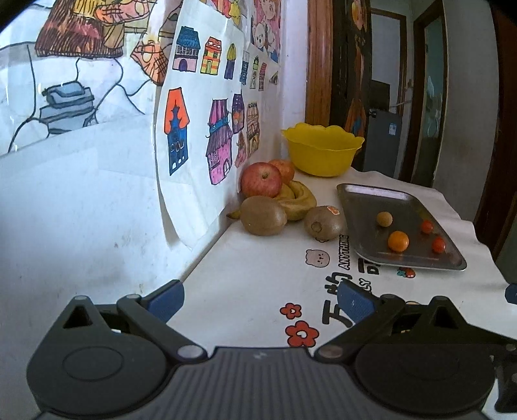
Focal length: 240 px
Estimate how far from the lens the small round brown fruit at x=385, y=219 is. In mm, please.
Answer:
372 millimetres.
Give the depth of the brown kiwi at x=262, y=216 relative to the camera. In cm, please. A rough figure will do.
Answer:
32 centimetres.
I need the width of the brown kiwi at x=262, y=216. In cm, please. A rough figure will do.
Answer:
6 centimetres.
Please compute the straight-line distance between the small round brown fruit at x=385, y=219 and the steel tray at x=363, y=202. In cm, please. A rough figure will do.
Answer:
11 centimetres.
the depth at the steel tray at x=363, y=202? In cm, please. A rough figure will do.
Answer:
47 centimetres.
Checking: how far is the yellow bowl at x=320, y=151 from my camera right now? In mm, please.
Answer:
520 millimetres.
